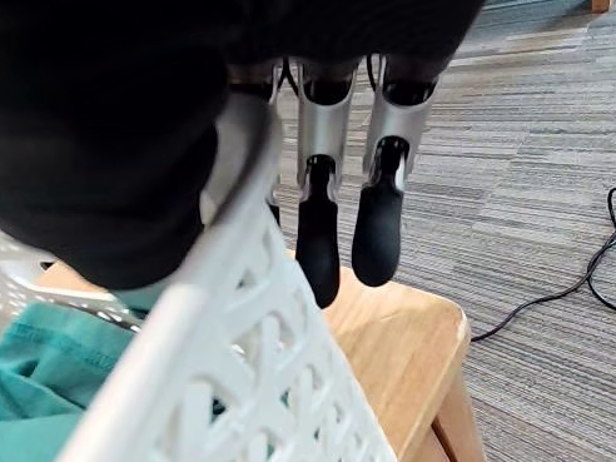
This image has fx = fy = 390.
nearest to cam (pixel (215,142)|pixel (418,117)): pixel (215,142)
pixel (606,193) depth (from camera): 80.0 cm
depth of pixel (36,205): 5.6 cm
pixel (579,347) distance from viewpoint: 61.6 cm
